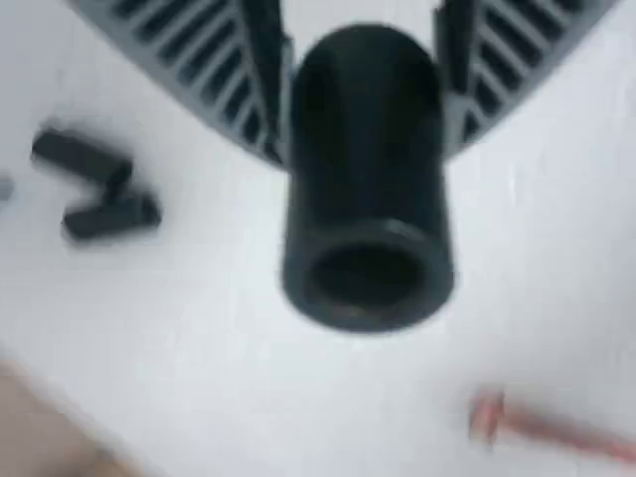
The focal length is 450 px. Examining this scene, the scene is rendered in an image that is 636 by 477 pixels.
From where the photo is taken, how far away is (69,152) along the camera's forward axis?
1.099ft

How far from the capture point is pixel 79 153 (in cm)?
33.5

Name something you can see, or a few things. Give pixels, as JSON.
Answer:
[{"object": "black tubular sleeve", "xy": [369, 179]}]
